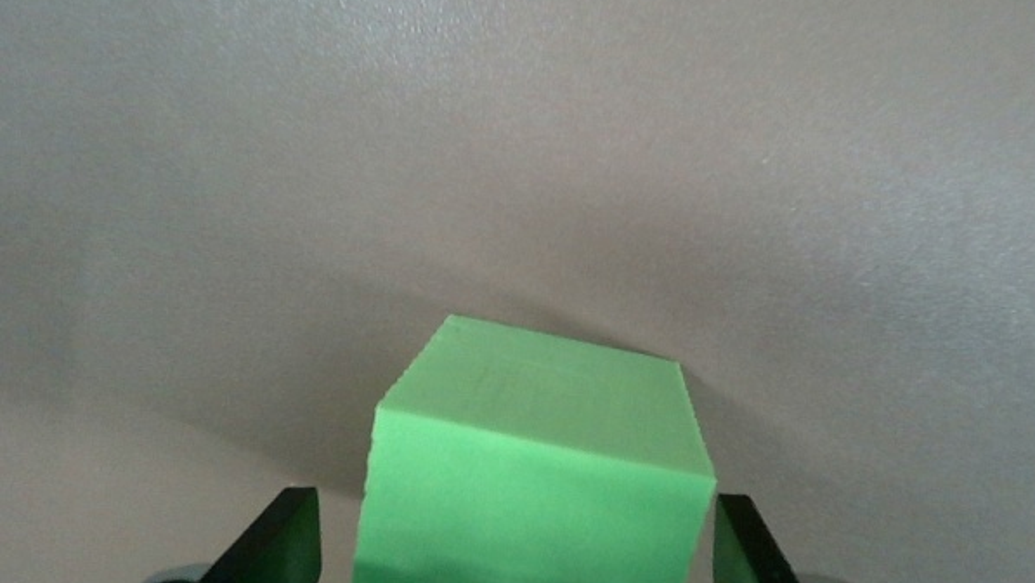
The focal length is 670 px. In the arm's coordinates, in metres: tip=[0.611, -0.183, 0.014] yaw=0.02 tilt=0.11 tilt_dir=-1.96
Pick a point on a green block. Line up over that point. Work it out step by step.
Green block: at (541, 483)
Spot straight below the gripper: (518, 527)
Offset right in the image ≈ 0.010 m
Offset up in the image ≈ 0.034 m
Image right, in the arm's axes = (cos(yaw), sin(yaw)) = (cos(0.02), sin(0.02)) = (1.000, 0.020)
Image up, in the arm's axes = (-sin(yaw), cos(yaw)) = (-0.020, 1.000)
Move = offset right × image right + offset up × image up = 0.010 × (1.000, 0.020) + 0.034 × (-0.020, 1.000) = (0.009, 0.034) m
Target = tip + move = (0.611, -0.183) + (0.009, 0.034) = (0.620, -0.149) m
Distance to move = √(0.009² + 0.034²) = 0.035 m
Lined up already (within 0.02 m)? 0.035 ≥ 0.02, so no
